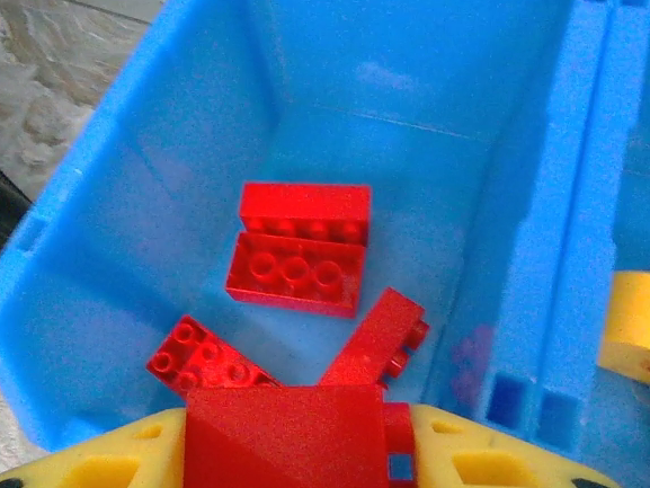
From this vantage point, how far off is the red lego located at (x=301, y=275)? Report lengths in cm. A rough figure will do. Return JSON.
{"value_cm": 22}
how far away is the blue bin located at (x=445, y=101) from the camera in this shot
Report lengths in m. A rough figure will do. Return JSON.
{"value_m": 0.23}
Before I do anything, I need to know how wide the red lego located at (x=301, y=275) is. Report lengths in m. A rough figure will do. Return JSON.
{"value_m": 0.03}
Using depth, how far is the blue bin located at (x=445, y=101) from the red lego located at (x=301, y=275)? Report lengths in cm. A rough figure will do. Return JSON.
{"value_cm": 12}
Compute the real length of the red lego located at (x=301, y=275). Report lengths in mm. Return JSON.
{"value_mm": 63}
